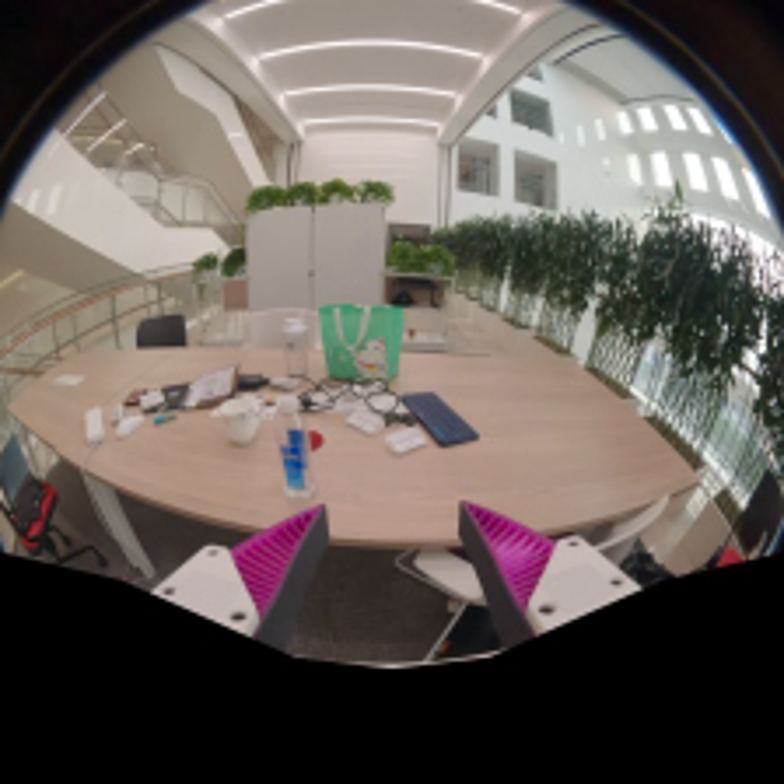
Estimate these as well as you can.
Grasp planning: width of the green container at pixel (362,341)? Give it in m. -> It measures about 0.267 meters.
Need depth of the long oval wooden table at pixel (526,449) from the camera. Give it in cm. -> Looks like 74.9 centimeters.
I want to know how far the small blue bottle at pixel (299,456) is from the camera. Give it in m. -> The depth is 0.524 meters.
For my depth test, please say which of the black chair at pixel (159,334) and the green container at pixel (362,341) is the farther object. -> The black chair is the farther one.
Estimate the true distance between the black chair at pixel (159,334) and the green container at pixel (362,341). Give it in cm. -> 174.1 centimeters
